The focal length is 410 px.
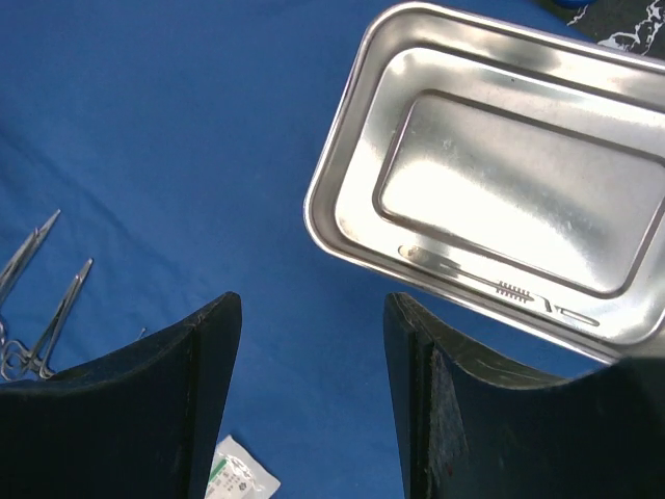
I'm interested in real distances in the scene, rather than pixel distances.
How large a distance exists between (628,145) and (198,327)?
279 mm

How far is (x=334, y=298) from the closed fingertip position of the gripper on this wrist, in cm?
15.1

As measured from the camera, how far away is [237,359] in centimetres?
31.7

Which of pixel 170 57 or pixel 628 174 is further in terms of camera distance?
pixel 170 57

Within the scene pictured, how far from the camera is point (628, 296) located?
0.839 feet

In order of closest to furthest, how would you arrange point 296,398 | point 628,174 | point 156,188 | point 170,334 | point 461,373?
point 461,373 → point 170,334 → point 628,174 → point 296,398 → point 156,188

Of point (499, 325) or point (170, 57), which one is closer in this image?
point (499, 325)

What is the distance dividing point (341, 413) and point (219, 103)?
0.827 ft

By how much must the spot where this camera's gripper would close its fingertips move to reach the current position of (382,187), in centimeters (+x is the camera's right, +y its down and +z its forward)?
(4.3, -6.3, 14.0)

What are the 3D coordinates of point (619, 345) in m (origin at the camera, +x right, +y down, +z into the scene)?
(0.182, 0.058, 0.256)

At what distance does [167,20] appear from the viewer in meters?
0.324

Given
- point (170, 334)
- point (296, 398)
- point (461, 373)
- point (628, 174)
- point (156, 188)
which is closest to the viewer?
point (461, 373)

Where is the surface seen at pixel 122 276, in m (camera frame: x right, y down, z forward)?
(-0.177, 0.019, 0.341)

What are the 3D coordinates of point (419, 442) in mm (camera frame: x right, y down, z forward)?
(20, 44, 95)

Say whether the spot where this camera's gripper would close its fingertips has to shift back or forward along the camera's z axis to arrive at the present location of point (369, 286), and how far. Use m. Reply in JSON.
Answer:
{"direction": "forward", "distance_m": 0.144}

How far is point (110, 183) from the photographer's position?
0.340 meters

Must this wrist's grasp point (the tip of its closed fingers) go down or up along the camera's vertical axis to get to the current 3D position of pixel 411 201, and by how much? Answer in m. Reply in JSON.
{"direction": "up", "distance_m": 0.053}

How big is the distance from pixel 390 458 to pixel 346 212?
179 mm

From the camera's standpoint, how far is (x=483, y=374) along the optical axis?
0.233 feet

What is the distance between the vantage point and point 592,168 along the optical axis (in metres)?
0.258

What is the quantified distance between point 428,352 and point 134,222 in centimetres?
31.2

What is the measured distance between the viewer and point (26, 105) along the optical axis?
358 mm

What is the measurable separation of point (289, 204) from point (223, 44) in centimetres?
13.5

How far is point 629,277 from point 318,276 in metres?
0.203

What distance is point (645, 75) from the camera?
8.63 inches

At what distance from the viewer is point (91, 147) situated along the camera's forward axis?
0.344 metres

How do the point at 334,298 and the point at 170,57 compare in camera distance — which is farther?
the point at 170,57
